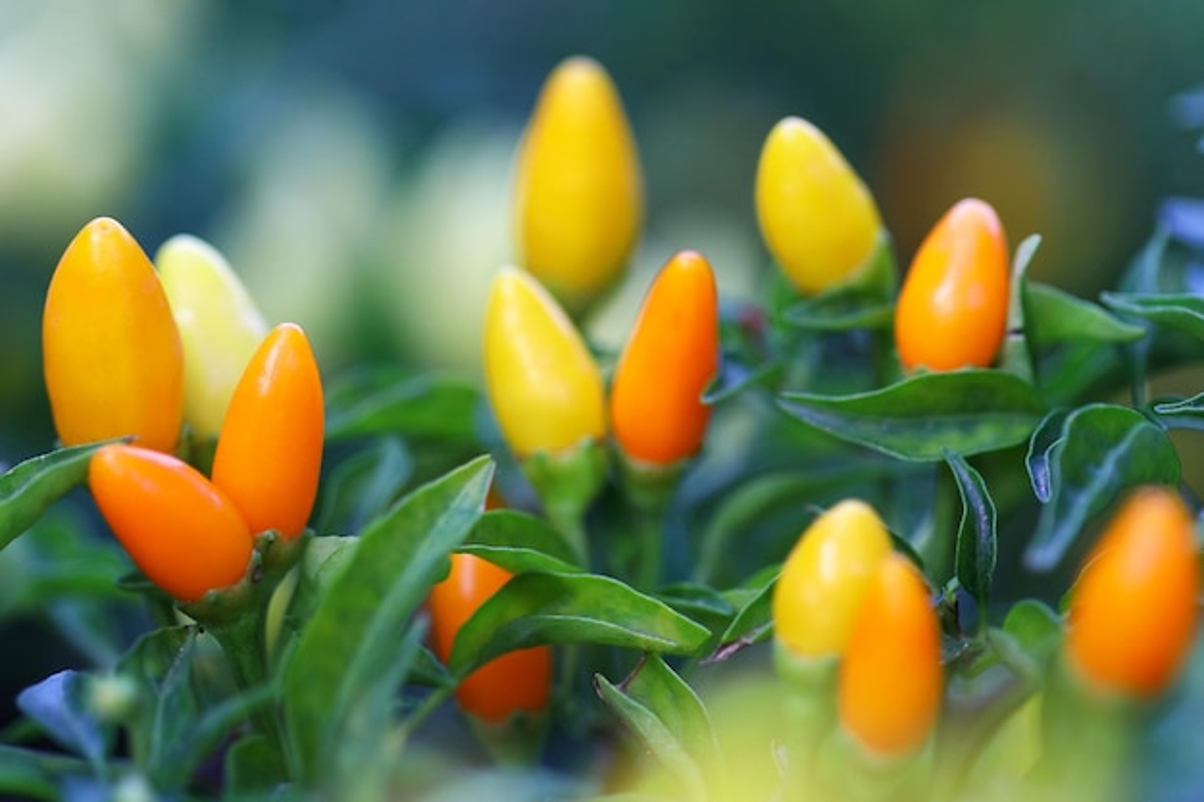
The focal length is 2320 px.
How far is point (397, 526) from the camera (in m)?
0.208
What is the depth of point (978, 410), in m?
0.240
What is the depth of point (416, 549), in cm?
20.8
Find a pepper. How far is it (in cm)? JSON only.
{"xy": [577, 185], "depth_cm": 28.8}
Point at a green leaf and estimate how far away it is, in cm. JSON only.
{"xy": [374, 608], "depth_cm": 20.5}
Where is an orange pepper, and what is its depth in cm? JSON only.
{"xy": [112, 343], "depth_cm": 23.1}
